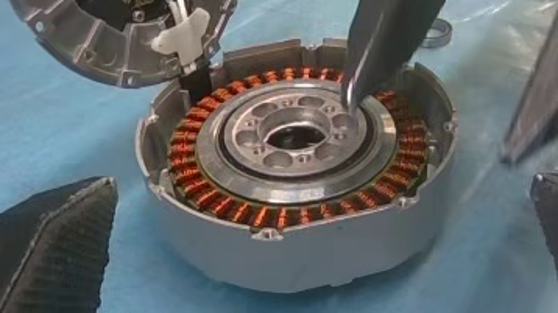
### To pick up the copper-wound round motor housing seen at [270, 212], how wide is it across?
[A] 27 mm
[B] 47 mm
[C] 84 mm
C

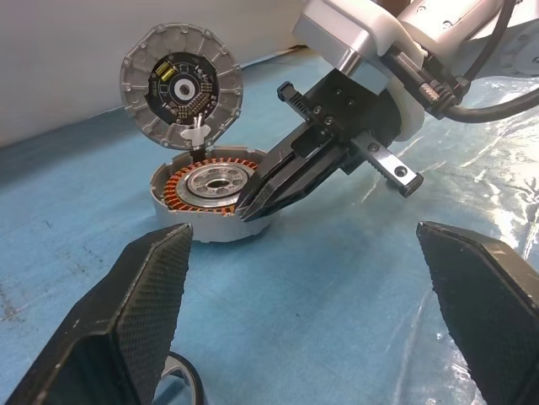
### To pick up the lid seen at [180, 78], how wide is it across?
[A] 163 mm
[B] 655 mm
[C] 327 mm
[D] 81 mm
D

